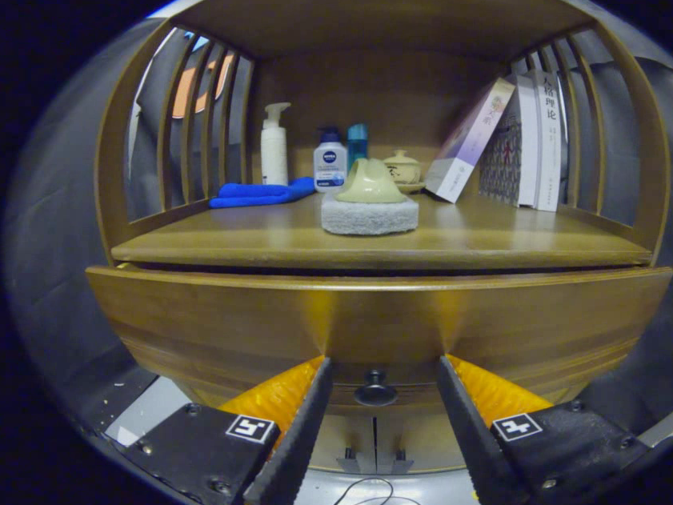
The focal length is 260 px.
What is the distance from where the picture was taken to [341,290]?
0.117m

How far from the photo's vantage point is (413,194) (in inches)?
15.65

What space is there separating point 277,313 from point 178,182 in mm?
311

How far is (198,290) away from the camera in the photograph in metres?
0.130

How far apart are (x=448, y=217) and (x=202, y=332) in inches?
8.99

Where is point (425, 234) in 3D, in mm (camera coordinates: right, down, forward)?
(59, -14, 165)

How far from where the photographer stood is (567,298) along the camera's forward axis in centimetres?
9.9

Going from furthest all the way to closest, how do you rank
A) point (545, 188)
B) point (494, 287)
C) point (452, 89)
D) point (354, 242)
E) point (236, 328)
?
point (452, 89) → point (545, 188) → point (354, 242) → point (236, 328) → point (494, 287)

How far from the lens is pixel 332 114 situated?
420 millimetres

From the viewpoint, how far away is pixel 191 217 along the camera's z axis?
0.306m

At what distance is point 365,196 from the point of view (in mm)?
165

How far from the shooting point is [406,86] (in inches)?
14.68

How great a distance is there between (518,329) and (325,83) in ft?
1.732

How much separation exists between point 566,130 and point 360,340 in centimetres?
39.7

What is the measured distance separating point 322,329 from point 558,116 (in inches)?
16.45

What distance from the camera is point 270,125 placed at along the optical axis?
38.0 cm

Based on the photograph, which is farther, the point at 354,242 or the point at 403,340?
the point at 354,242

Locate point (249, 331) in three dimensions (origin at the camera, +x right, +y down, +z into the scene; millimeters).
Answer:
(-51, 50, 134)

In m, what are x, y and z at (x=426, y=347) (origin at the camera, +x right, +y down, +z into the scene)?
(0.045, 0.058, 0.121)

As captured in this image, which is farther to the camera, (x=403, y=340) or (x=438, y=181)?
(x=438, y=181)

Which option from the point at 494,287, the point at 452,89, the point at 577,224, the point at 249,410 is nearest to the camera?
the point at 249,410

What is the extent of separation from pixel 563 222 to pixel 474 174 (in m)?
0.253
